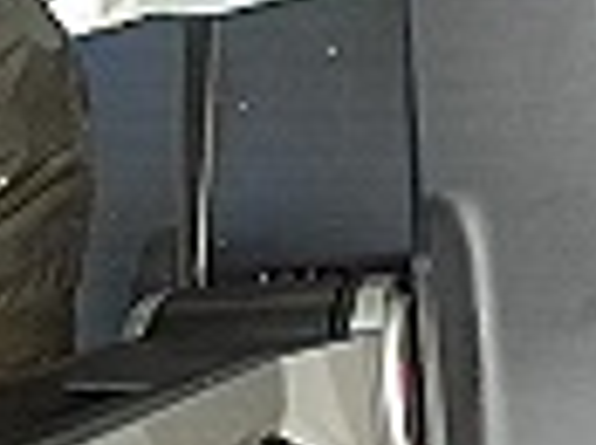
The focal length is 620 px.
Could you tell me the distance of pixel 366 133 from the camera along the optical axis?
474mm

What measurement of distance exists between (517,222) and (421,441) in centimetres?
15.5

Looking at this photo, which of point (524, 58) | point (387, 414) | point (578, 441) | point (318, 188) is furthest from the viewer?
point (318, 188)

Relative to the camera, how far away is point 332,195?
1.567ft

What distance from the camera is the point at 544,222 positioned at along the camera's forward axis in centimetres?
40.1

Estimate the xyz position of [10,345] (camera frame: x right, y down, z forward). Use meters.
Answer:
(-0.127, 0.055, 0.275)

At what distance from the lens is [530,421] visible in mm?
382

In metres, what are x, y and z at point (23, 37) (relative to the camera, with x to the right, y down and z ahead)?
(-0.113, -0.077, 0.262)

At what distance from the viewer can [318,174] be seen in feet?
1.60

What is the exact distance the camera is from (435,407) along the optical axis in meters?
0.38

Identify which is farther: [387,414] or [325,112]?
[325,112]

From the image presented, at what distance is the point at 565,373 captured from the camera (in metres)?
0.38

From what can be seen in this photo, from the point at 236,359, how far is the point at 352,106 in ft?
0.96

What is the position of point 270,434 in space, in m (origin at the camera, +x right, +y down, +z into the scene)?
(-0.012, 0.095, 0.272)

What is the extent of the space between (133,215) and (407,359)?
269 mm

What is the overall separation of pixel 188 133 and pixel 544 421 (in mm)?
341

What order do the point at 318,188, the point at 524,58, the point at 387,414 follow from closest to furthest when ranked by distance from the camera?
the point at 387,414
the point at 524,58
the point at 318,188

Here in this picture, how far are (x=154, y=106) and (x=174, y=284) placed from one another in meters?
0.15

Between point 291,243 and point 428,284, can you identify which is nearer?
point 428,284

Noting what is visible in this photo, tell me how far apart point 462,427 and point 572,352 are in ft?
0.28

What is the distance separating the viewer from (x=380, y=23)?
1.590 feet

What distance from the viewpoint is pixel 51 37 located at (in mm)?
278

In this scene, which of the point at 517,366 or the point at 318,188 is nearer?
the point at 517,366
